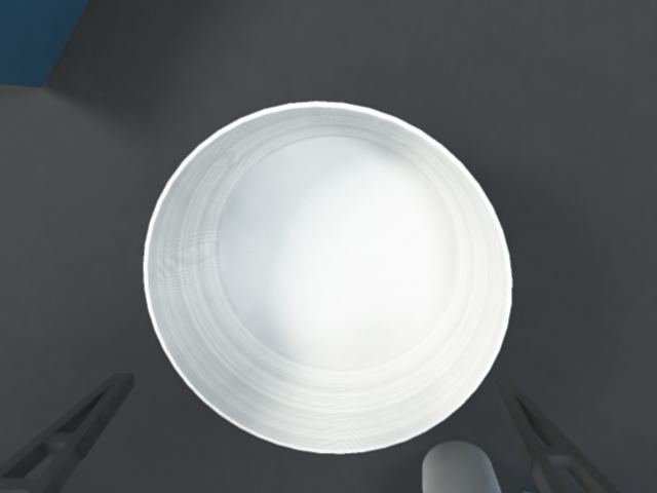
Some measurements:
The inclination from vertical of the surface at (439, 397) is 7°.
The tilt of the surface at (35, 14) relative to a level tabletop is 90°.
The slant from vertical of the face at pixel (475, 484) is 3°.
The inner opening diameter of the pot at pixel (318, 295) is 0.14 m.
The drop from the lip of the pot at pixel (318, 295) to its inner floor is 0.05 m.
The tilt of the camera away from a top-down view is 17°.
